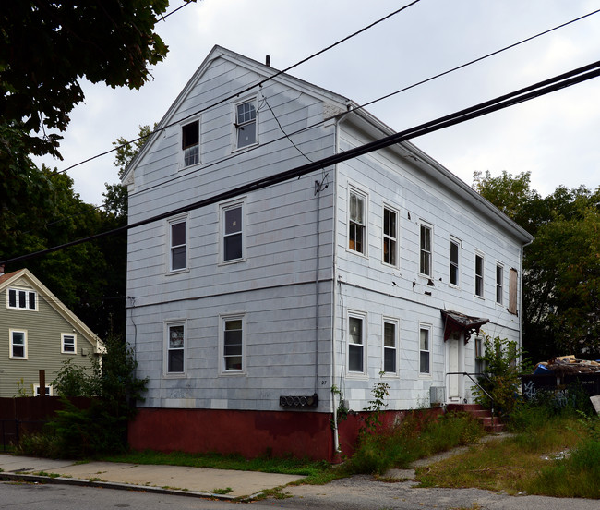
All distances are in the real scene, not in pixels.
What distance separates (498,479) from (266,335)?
622cm

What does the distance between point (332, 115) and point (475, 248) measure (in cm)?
944

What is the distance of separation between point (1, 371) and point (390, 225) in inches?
958

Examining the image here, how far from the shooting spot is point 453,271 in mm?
20984

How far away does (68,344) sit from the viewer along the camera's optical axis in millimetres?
37844

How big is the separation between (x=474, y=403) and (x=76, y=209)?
103 ft

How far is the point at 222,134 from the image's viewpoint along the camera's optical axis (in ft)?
58.1

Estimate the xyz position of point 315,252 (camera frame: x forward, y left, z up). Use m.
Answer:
(15.20, -0.34, 0.05)

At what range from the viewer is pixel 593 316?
29.5 metres

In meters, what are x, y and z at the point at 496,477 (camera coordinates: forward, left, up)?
(11.99, -3.49, -3.95)

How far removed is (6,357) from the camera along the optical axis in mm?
33875

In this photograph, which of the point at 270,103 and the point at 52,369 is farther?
the point at 52,369

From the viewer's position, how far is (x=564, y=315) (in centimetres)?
2989

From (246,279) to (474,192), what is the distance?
8.82 meters

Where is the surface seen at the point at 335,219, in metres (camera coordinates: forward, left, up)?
(15.02, -0.79, 0.79)

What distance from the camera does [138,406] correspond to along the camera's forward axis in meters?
18.4

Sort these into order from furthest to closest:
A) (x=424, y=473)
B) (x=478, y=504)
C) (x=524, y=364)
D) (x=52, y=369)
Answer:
(x=52, y=369) > (x=524, y=364) > (x=424, y=473) > (x=478, y=504)

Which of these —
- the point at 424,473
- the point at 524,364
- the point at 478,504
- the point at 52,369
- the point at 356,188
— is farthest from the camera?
the point at 52,369

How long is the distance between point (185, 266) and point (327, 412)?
616 centimetres

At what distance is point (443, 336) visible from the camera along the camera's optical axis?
20.0 meters

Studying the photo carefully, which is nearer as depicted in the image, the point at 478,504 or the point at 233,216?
the point at 478,504

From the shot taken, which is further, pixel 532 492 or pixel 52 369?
pixel 52 369

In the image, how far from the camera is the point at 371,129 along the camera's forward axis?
16203 mm
